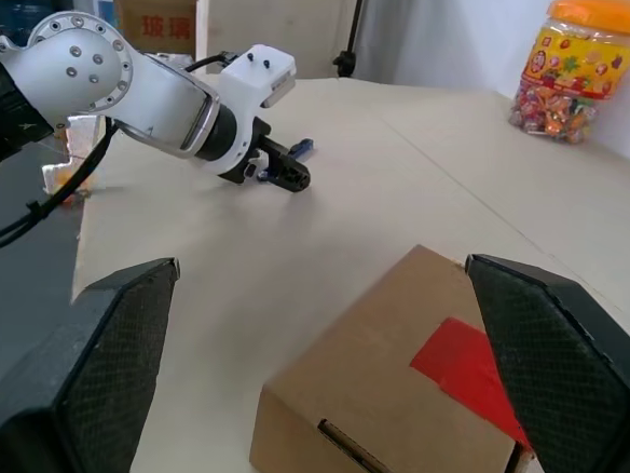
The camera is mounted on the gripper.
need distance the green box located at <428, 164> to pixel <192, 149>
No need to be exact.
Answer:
no green box in view
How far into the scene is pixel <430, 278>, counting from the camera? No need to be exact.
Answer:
approx. 274 mm
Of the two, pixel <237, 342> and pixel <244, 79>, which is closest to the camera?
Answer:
pixel <237, 342>
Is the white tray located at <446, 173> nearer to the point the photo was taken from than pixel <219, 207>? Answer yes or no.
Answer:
not in this picture
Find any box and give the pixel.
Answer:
<366, 397>
